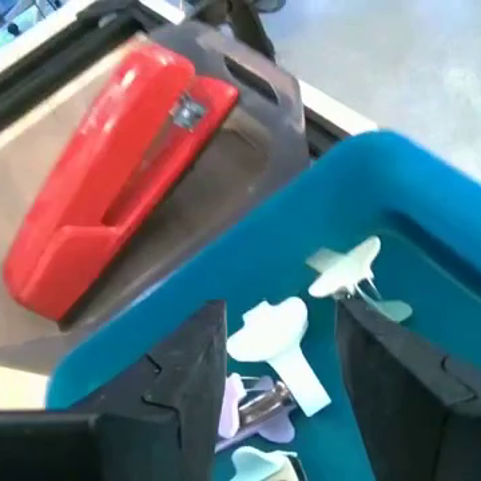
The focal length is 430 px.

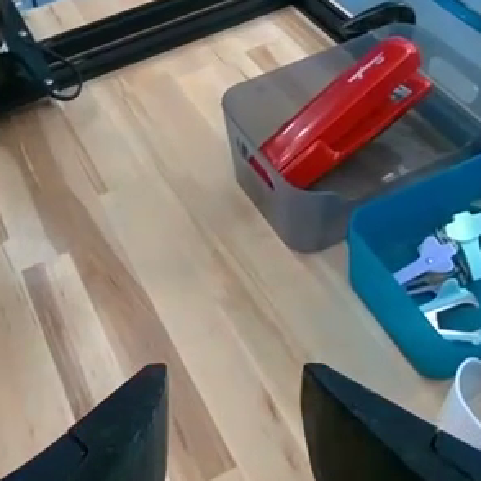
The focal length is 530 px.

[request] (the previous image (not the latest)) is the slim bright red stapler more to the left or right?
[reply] left
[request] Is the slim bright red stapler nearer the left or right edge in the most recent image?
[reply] right
